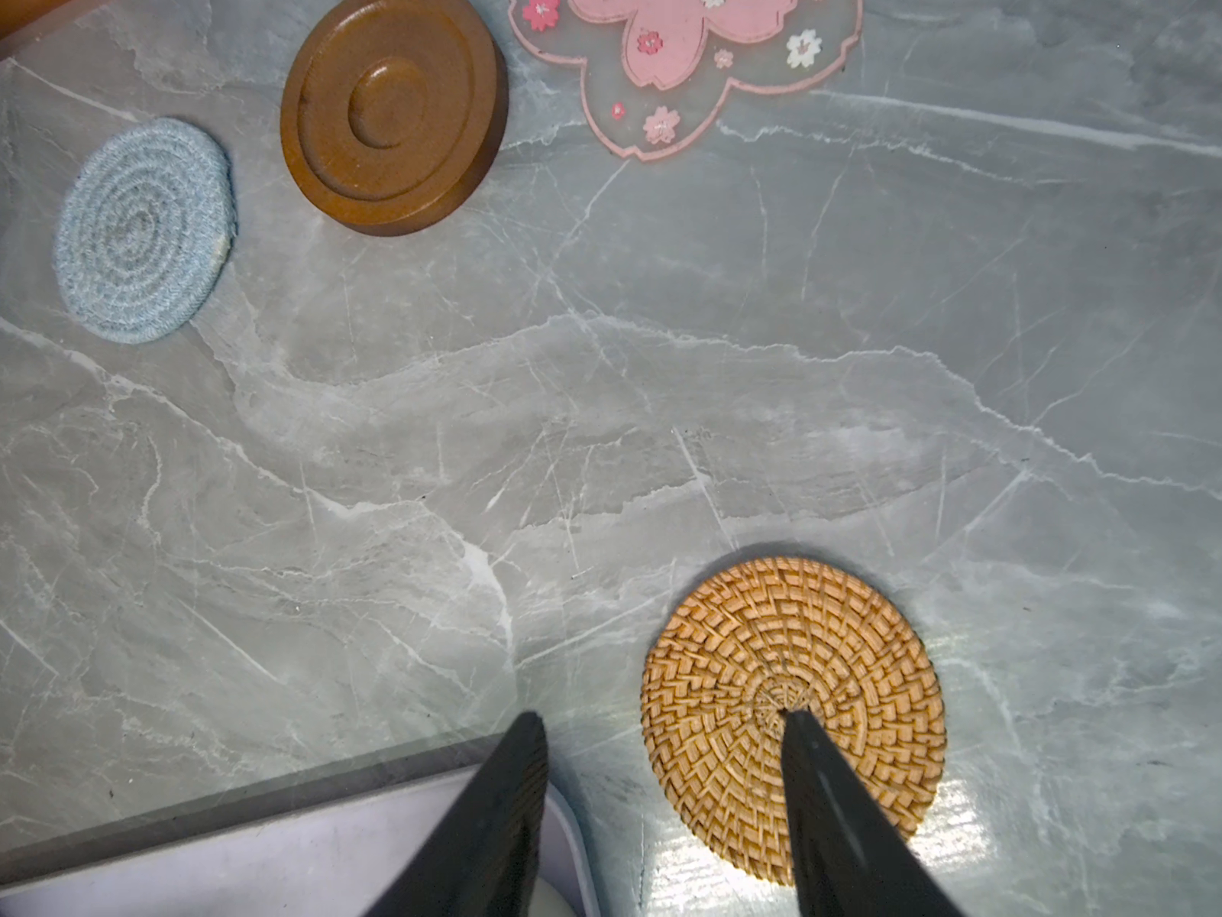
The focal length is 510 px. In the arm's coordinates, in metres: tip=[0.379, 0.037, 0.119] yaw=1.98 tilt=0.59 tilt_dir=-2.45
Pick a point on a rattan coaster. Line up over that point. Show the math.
Rattan coaster: pixel (784, 635)
Going straight down, the gripper lands at: (716, 619)
Gap right in the picture: about 0.025 m
Gap up in the picture: about -0.004 m
Picture right, in the arm's axes = (cos(yaw), sin(yaw)) = (cos(1.98), sin(1.98)) = (-0.398, 0.917)
Picture up, in the arm's axes = (-sin(yaw), cos(yaw)) = (-0.917, -0.398)
Move = gap right * picture right + gap up * picture up = 0.025 * (-0.398, 0.917) + (-0.004) * (-0.917, -0.398) = (-0.006, 0.025) m
Target = tip + move = (0.379, 0.037) + (-0.006, 0.025) = (0.373, 0.062) m
Length of the move = sqrt((-0.006)^2 + 0.025^2) = 0.026 m
Lined up before the move (within 0.02 m)? 0.026 >= 0.02, so no
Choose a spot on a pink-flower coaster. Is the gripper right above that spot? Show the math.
Pink-flower coaster: pixel (662, 55)
Going straight down, the gripper lands at: (716, 619)
Gap right in the picture: about -0.023 m
Gap up in the picture: about 0.219 m
Picture right, in the arm's axes = (cos(yaw), sin(yaw)) = (cos(1.98), sin(1.98)) = (-0.398, 0.917)
Picture up, in the arm's axes = (-sin(yaw), cos(yaw)) = (-0.917, -0.398)
Move = gap right * picture right + gap up * picture up = -0.023 * (-0.398, 0.917) + 0.219 * (-0.917, -0.398) = (-0.192, -0.108) m
Target = tip + move = (0.379, 0.037) + (-0.192, -0.108) = (0.187, -0.071) m
Length of the move = sqrt((-0.192)^2 + (-0.108)^2) = 0.220 m
Lined up (within 0.02 m)? 0.220 >= 0.02, so no
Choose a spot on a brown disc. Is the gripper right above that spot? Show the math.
Brown disc: pixel (392, 122)
Going straight down, the gripper lands at: (716, 619)
Gap right in the picture: about -0.149 m
Gap up in the picture: about 0.203 m
Picture right, in the arm's axes = (cos(yaw), sin(yaw)) = (cos(1.98), sin(1.98)) = (-0.398, 0.917)
Picture up, in the arm's axes = (-sin(yaw), cos(yaw)) = (-0.917, -0.398)
Move = gap right * picture right + gap up * picture up = -0.149 * (-0.398, 0.917) + 0.203 * (-0.917, -0.398) = (-0.127, -0.217) m
Target = tip + move = (0.379, 0.037) + (-0.127, -0.217) = (0.252, -0.180) m
Length of the move = sqrt((-0.127)^2 + (-0.217)^2) = 0.251 m
Lined up (within 0.02 m)? 0.251 >= 0.02, so no
